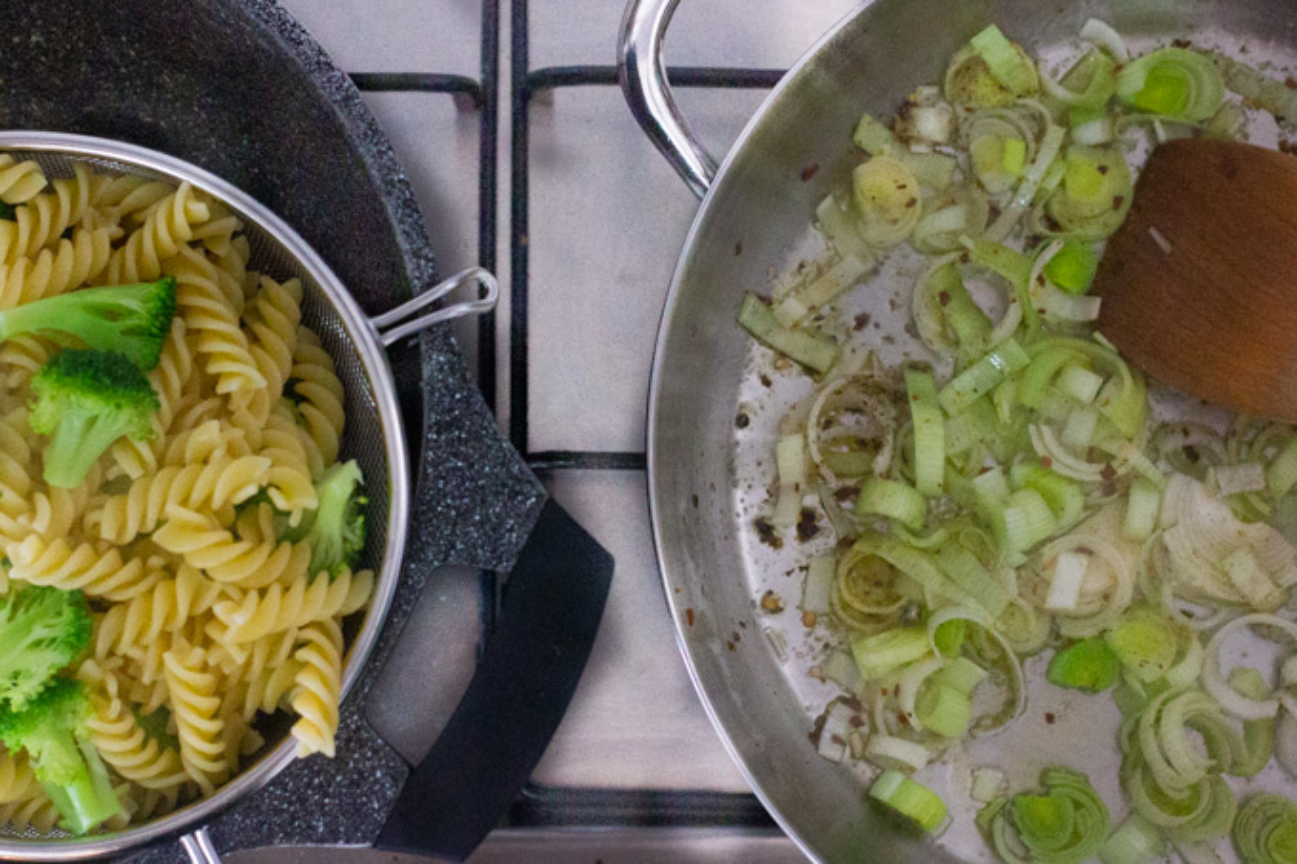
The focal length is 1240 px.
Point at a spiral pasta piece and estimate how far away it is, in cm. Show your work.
Location: (178, 491)
Endpoints: (86, 525), (269, 464)
Size in pixels = sqrt((269 - 86)^2 + (525 - 464)^2) = 193 px
True size ≈ 4.6 cm
Depth = focal length * true size / size in pixels = 1240 * 4.6 / 193 = 29.6 cm
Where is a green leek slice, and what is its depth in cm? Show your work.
Location: (1173, 84)
Endpoints: (1118, 79), (1223, 90)
Size in pixels = sqrt((1223 - 1118)^2 + (90 - 79)^2) = 106 px
True size ≈ 3.1 cm
Depth = focal length * true size / size in pixels = 1240 * 3.1 / 106 = 36.3 cm
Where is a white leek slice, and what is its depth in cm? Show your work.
Location: (790, 479)
Endpoints: (786, 527), (794, 433)
Size in pixels = sqrt((794 - 786)^2 + (527 - 433)^2) = 94 px
True size ≈ 2.8 cm
Depth = focal length * true size / size in pixels = 1240 * 2.8 / 94 = 36.9 cm
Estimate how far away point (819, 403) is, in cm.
35.9
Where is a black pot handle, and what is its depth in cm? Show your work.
Location: (508, 693)
Endpoints: (428, 853), (588, 536)
Size in pixels = sqrt((588 - 428)^2 + (853 - 536)^2) = 355 px
True size ≈ 9.4 cm
Depth = focal length * true size / size in pixels = 1240 * 9.4 / 355 = 32.8 cm
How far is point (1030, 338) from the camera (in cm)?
36.5
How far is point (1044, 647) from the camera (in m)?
0.365
